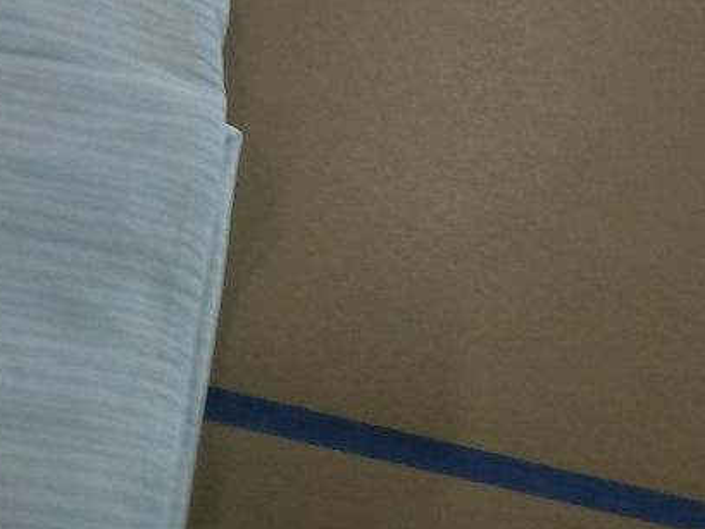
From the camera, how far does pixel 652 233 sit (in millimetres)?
281

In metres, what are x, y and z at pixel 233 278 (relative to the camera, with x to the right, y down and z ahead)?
(-0.036, 0.004, 0.244)

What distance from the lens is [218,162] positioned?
0.245 metres

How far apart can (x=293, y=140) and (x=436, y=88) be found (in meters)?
0.056

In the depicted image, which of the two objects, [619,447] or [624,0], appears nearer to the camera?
[619,447]

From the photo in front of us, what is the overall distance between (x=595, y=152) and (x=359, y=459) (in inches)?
5.47

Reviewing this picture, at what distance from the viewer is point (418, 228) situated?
263 millimetres

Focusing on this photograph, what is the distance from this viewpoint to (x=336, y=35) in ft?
0.913

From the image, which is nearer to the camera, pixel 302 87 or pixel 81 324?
pixel 81 324

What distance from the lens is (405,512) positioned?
0.236 metres

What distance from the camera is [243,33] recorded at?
0.272 m

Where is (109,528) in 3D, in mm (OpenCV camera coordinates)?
(-64, 69, 211)

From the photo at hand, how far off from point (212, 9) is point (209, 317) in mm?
105

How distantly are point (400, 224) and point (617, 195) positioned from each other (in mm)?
82

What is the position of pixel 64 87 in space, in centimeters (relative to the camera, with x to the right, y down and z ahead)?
(-8.7, -5.4, 24.3)

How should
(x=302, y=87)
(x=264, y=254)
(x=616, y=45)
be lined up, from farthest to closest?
(x=616, y=45) > (x=302, y=87) > (x=264, y=254)

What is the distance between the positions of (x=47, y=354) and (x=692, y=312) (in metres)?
0.209

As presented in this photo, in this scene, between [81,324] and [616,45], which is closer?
[81,324]

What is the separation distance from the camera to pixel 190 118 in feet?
0.814

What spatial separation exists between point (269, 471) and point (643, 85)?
19.6 cm

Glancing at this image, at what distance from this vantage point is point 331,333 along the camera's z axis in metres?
0.247

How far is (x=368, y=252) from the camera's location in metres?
0.257

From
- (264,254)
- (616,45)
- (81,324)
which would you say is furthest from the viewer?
(616,45)
